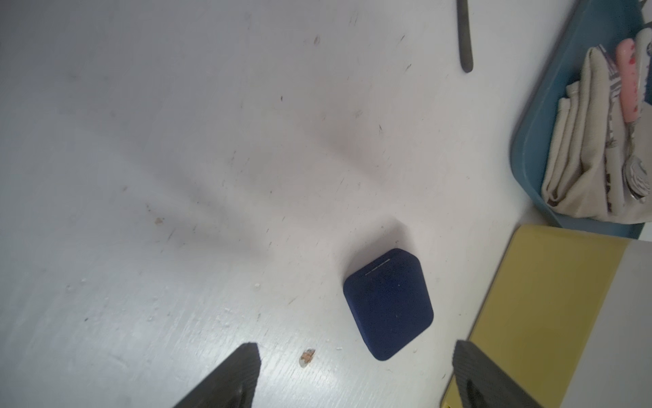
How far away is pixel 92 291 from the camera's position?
0.104 metres

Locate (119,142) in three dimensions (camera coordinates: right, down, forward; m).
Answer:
(-0.100, -0.032, 0.101)

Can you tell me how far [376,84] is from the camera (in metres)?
0.146

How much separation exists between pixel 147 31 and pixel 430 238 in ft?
0.651

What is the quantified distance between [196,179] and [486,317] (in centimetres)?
25.8

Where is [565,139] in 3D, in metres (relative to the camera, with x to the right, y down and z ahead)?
(0.206, -0.070, 0.214)

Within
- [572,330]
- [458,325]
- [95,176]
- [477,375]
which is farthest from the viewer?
[458,325]

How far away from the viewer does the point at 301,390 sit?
15.8cm

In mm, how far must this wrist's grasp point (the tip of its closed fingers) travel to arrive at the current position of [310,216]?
73

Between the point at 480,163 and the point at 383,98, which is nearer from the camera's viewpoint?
the point at 383,98

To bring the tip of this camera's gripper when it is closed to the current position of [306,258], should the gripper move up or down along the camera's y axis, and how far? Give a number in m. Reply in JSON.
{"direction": "up", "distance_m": 0.026}

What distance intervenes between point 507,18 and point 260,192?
22.8cm

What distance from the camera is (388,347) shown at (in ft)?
0.532

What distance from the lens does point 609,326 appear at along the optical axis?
15.7 cm

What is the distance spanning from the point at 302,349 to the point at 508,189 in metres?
0.220

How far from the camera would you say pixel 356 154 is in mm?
148

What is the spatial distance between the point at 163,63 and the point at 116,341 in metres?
0.125

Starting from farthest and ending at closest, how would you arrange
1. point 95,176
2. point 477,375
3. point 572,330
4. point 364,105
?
1. point 572,330
2. point 364,105
3. point 95,176
4. point 477,375

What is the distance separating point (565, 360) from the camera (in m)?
0.168

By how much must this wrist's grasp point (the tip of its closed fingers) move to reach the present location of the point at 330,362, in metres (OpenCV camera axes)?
(-0.011, 0.046, 0.069)

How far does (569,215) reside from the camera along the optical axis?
22.5 cm

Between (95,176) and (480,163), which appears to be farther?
(480,163)

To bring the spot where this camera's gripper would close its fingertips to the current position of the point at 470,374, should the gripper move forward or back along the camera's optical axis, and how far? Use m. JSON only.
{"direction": "back", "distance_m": 0.019}

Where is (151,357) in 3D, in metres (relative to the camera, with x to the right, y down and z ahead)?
(-0.101, 0.067, 0.117)

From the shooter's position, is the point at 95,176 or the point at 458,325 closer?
the point at 95,176

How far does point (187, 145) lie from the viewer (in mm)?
110

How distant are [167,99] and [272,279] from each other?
0.327 feet
